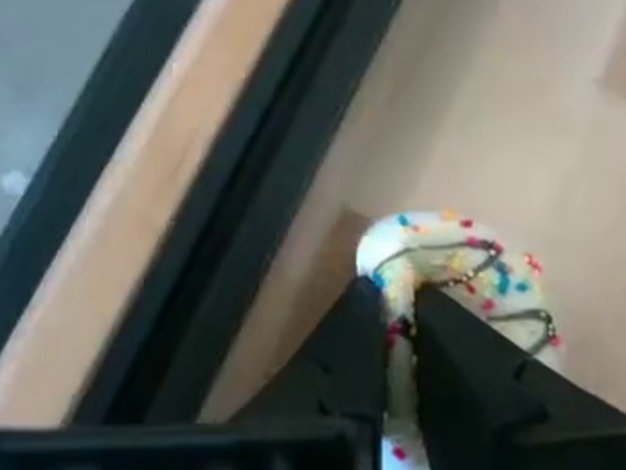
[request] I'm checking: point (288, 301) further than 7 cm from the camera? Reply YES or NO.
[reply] YES
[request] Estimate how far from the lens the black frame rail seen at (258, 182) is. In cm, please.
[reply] About 12.4 cm
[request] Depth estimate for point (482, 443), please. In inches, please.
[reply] About 2.6 in
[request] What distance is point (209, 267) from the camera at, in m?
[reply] About 0.123 m
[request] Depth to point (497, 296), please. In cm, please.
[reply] About 11.1 cm
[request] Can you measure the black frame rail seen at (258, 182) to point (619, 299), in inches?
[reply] About 3.5 in
